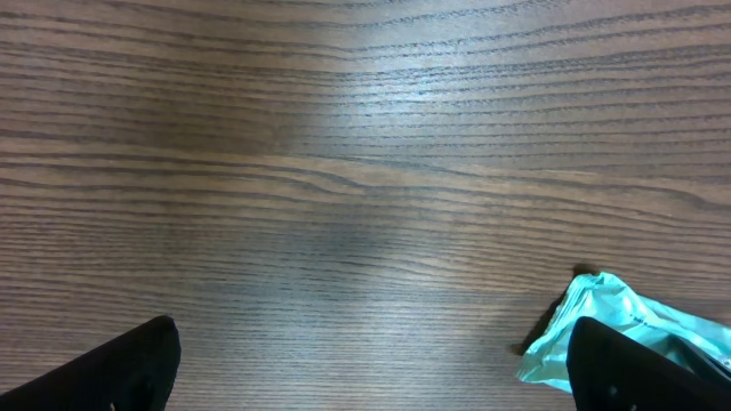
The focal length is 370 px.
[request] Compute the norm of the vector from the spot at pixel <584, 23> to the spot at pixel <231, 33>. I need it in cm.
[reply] About 16.7 cm, straight-line.
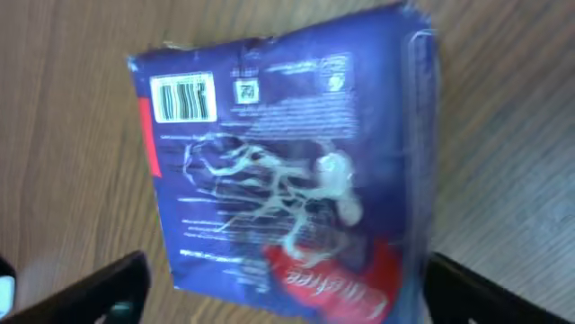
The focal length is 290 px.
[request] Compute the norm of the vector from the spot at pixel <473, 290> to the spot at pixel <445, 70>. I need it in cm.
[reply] About 10.1 cm, straight-line.
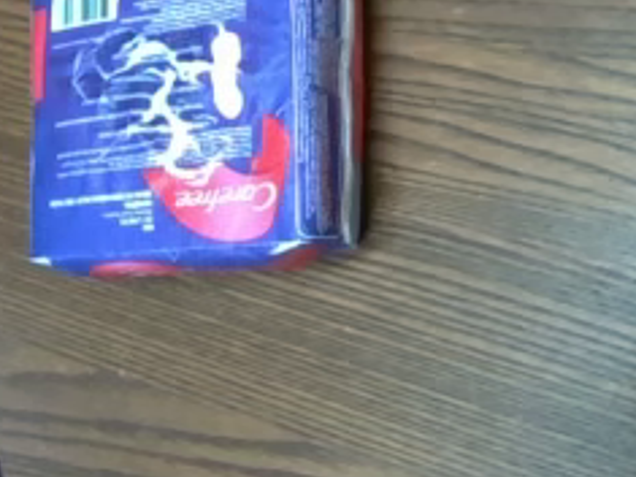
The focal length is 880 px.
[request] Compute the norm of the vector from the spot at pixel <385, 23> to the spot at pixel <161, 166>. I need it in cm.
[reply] About 10.4 cm, straight-line.
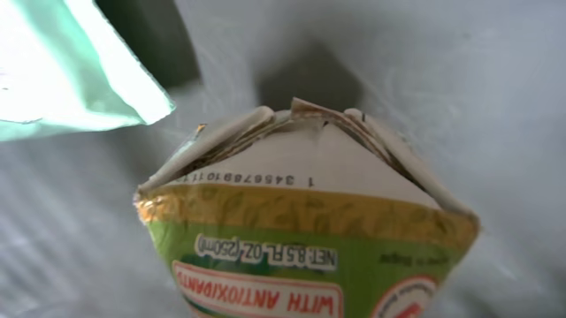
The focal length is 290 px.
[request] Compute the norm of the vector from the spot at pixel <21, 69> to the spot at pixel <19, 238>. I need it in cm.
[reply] About 9.7 cm, straight-line.
